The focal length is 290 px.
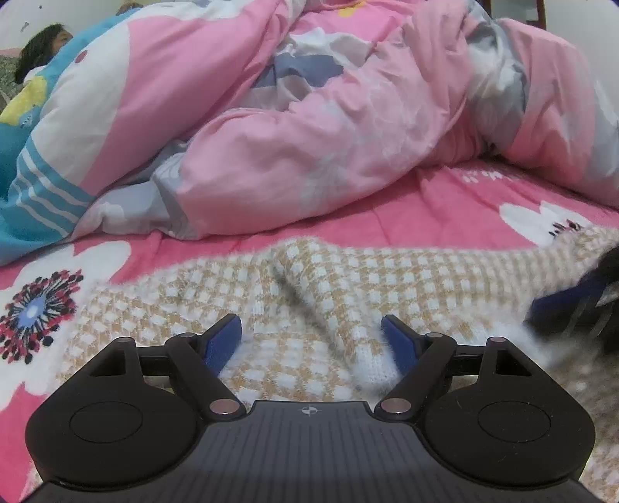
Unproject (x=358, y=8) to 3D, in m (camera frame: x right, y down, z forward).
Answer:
(0.093, -0.485, 0.409)

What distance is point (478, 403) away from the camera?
5.6cm

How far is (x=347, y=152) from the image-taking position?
253 millimetres

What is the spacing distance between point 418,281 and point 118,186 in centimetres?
30.8

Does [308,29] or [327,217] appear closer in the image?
[327,217]

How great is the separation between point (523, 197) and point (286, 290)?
1.140ft

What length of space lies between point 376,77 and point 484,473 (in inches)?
14.54

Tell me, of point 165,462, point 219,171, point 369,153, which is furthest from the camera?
point 369,153

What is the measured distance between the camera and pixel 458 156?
372 millimetres

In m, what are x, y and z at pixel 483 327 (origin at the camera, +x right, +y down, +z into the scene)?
(0.088, 0.036, 0.126)

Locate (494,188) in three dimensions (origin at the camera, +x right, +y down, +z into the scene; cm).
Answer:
(24.3, -8.9, 32.3)

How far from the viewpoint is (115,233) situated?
0.26 m

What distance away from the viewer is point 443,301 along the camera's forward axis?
0.481ft

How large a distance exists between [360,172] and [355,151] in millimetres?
21

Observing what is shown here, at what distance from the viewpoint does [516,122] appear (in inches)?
12.29

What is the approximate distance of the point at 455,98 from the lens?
12.32 inches

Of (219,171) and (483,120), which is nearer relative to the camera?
(219,171)

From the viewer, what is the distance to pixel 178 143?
283 millimetres

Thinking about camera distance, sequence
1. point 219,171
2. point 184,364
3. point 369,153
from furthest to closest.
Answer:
point 369,153
point 219,171
point 184,364

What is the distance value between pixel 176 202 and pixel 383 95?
9.66 inches

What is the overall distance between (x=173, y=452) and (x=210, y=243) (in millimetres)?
221

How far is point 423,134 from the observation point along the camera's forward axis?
0.30 meters

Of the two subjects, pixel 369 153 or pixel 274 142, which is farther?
pixel 369 153
